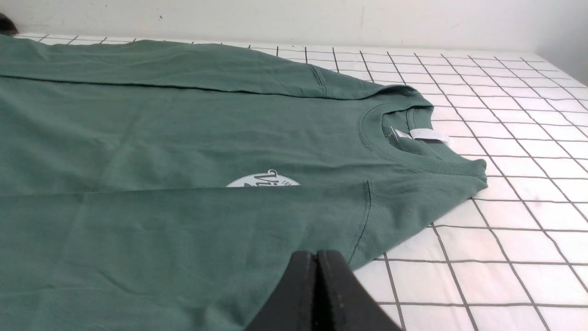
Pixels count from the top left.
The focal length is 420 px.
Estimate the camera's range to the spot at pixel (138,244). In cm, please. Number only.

30.7

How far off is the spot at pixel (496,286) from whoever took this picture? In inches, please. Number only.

12.0

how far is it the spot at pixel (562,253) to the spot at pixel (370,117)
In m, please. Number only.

0.240

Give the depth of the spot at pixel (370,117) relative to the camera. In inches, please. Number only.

19.3

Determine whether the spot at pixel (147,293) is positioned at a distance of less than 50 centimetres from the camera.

Yes

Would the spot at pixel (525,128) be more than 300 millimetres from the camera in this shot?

Yes

